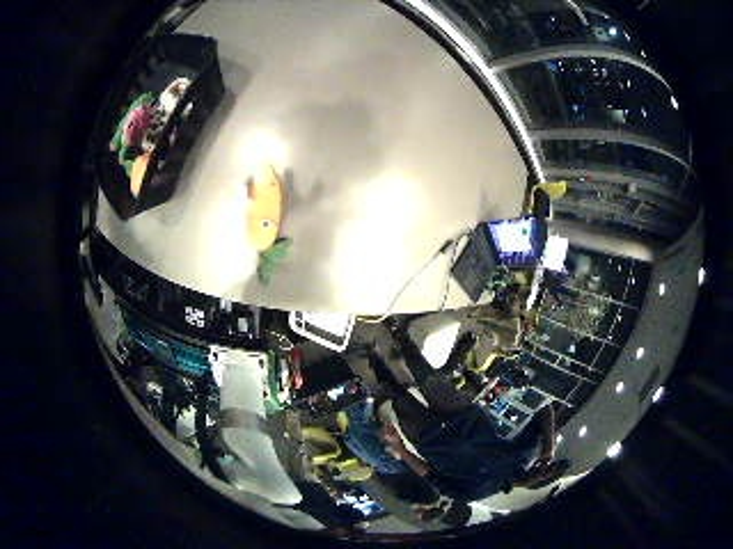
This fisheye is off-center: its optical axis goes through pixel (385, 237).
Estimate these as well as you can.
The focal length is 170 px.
**Question:** Could you check if the spot at (511, 152) is closer to the camera than 60 cm?
**Answer:** Nope

**Question:** At what distance from the camera does the spot at (379, 259) appear in centimetres? Just the number.
**Answer:** 44.5

**Question:** camera to the spot at (289, 92) distance pls
Report lengths in centimetres. Just the number.
**Answer:** 25.6

